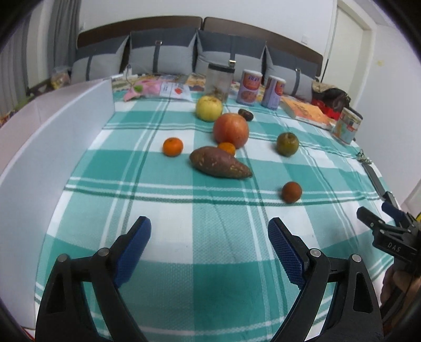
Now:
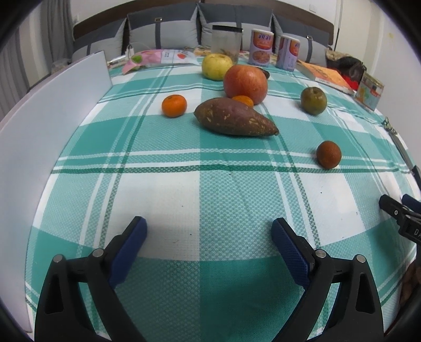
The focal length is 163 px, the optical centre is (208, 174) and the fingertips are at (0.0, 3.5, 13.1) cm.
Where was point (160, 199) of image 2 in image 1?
[163, 222]
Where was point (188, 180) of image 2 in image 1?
[184, 209]
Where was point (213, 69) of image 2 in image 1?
[205, 111]
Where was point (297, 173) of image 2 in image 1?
[263, 207]
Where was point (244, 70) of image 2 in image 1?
[231, 120]
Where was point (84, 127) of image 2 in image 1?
[93, 152]
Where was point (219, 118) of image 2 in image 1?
[208, 164]
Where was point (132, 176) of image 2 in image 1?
[142, 203]
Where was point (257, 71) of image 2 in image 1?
[241, 121]
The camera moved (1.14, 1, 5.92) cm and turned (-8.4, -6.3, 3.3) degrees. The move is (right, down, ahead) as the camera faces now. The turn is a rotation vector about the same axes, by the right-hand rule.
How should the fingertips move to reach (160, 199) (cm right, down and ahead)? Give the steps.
Match in image 1: (163, 222)
Lens distortion: small
With the camera's turn undone = (163, 222) rotated by (8.4, 6.3, -3.3) degrees = (185, 198)
Parallax in x = 185 - 160 = 25 px
Pixels from centre = 185 - 208 = -23 px
Depth = (focal length · move right - pixels from centre · move ahead) / parallax = (163 · 1.14 - (-23) · 5.92) / 25 = (185.82 - (-136.16)) / 25 = 321.98 / 25 = 12.9 cm
Right of the camera ≈ -4.0 cm
Down from the camera ≈ 2.1 cm
From the fingertips = (right, down, depth) - fingertips = (-4.0, 2.1, 12.9) - (0.0, 3.5, 13.1) = (-4.0, -1.4, -0.2) cm
Between the fingers? maybe
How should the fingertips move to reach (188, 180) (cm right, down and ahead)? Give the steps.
Match in image 1: (184, 209)
Lens distortion: small
With the camera's turn undone = (184, 209) rotated by (8.4, 6.3, -3.3) degrees = (204, 185)
Parallax in x = 204 - 188 = 16 px
Pixels from centre = 204 - 208 = -4 px
Depth = (focal length · move right - pixels from centre · move ahead) / parallax = (163 · 1.14 - (-4) · 5.92) / 16 = (185.82 - (-23.68)) / 16 = 209.5 / 16 = 13.1 cm
Right of the camera = (x - centre x) · depth / focal length = (188 - 208) · 13.1 / 163 = -1.6 cm
Down from the camera = (y - centre y) · depth / focal length = (180 - 174) · 13.1 / 163 = 0.5 cm
From the fingertips = (right, down, depth) - fingertips = (-1.6, 0.5, 13.1) - (0.0, 3.5, 13.1) = (-1.6, -3.0, 0.0) cm
Between the fingers? no
